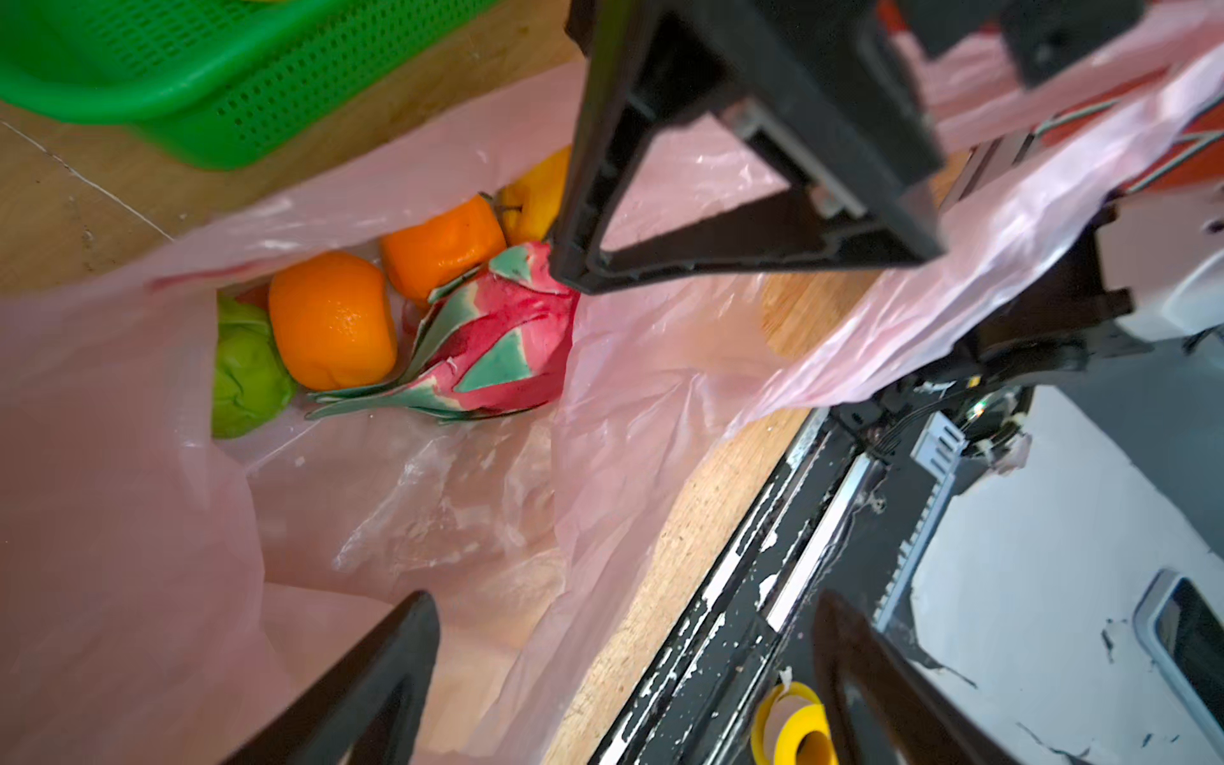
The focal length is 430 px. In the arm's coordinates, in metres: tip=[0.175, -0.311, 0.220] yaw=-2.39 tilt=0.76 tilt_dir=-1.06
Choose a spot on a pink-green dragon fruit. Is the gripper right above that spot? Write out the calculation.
Pink-green dragon fruit: pixel (503, 345)
Where the gripper would land: (550, 533)
Offset right in the picture ≈ -0.034 m
Offset up in the picture ≈ 0.094 m
Picture right, in the arm's axes = (cos(yaw), sin(yaw)) = (cos(-2.39), sin(-2.39)) = (-0.731, -0.683)
Picture up, in the arm's axes = (-sin(yaw), cos(yaw)) = (0.683, -0.731)
Move = offset right × picture right + offset up × picture up = -0.034 × (-0.731, -0.683) + 0.094 × (0.683, -0.731) = (0.089, -0.045) m
New position = tip + move = (0.175, -0.311) + (0.089, -0.045) = (0.264, -0.356) m
Length of the move = √(0.089² + (-0.045)²) = 0.100 m
Lined up (within 0.02 m)? 0.100 ≥ 0.02, so no
